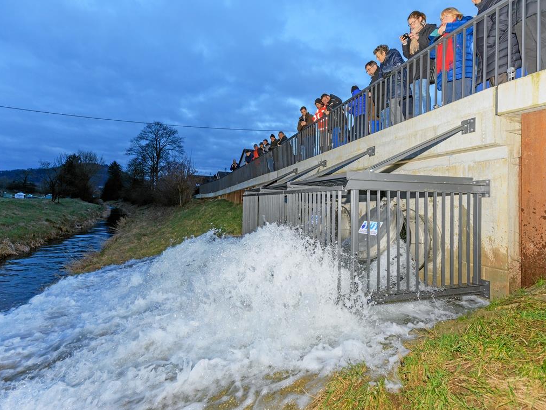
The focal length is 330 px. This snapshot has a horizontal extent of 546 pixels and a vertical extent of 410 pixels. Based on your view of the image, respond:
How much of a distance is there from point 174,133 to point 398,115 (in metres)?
50.4

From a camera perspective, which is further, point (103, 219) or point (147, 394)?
point (103, 219)

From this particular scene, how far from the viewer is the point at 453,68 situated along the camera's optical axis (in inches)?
190

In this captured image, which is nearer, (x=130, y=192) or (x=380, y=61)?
(x=380, y=61)

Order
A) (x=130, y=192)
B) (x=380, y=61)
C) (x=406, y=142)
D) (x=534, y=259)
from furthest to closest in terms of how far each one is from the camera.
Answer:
(x=130, y=192) > (x=380, y=61) > (x=406, y=142) > (x=534, y=259)

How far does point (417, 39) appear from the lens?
20.4ft

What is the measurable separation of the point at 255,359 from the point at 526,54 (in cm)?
493

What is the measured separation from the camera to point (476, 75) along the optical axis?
492 cm

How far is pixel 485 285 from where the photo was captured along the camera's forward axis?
14.0 feet

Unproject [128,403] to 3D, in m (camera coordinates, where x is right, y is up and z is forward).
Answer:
(-1.18, -1.63, 2.70)

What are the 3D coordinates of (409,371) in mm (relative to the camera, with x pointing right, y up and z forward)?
(1053, -1287, 2501)

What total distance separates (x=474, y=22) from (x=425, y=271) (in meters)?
3.64

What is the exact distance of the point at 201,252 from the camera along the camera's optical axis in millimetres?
7989

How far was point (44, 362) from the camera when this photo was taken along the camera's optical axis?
374 cm

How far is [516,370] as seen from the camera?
2.13 m

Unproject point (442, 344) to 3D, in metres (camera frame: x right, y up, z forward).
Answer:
(1.41, -1.16, 2.69)

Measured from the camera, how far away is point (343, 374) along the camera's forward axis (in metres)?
2.63

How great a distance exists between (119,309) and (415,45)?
23.5 feet

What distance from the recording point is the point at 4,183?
5943 centimetres

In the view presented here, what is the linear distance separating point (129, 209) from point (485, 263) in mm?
47992

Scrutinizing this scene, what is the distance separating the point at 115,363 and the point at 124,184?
64438 millimetres

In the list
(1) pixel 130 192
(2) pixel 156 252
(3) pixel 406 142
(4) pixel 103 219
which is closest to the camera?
(3) pixel 406 142

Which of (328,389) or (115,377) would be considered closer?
(328,389)
